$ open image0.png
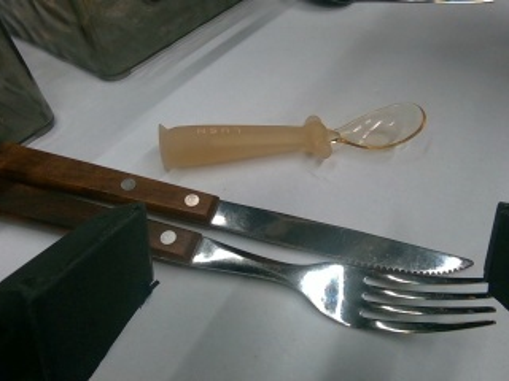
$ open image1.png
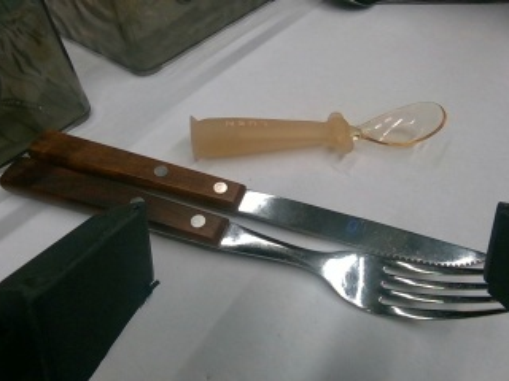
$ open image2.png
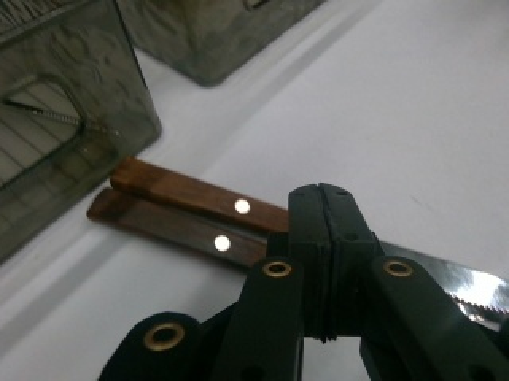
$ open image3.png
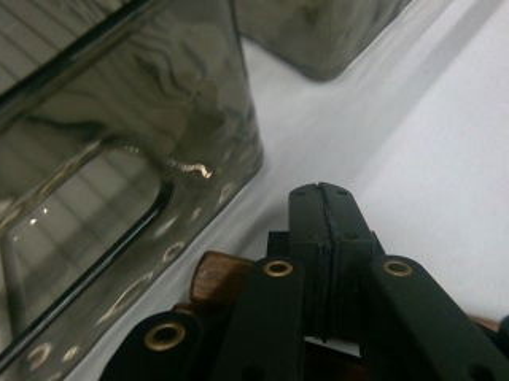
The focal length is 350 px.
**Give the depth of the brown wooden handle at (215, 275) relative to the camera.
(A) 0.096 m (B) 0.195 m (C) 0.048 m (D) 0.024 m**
(A)

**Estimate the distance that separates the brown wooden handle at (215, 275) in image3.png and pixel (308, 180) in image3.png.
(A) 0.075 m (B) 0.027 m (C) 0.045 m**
(C)

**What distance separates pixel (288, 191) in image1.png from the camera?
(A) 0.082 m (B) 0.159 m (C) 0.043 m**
(B)

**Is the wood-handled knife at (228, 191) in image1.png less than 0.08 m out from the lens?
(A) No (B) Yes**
(A)

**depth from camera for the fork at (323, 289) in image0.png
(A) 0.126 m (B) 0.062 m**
(A)

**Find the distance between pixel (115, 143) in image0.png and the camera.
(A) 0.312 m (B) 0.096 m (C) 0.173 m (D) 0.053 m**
(C)

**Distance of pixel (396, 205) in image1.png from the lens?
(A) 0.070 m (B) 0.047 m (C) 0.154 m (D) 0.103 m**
(C)

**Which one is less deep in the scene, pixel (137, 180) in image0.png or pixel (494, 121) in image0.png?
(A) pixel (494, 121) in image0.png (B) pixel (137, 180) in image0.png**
(B)

